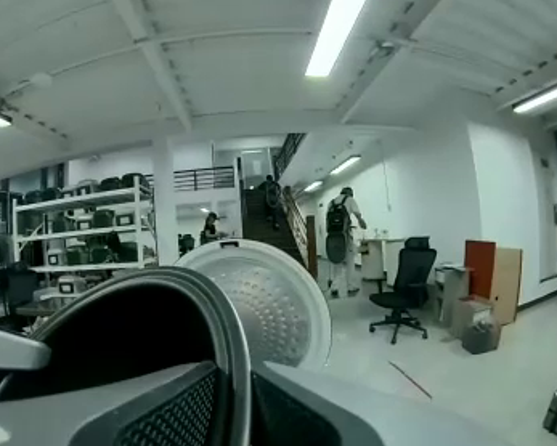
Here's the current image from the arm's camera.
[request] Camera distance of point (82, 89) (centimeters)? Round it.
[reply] About 184 cm from the camera.
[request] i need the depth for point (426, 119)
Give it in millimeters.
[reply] Approximately 3163 mm.
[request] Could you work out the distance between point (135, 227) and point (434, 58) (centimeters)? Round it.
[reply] About 363 cm apart.
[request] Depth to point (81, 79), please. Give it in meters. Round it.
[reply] I'd say 1.70 m.
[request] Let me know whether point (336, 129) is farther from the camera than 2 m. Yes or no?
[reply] yes
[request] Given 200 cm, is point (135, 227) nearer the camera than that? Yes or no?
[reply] no
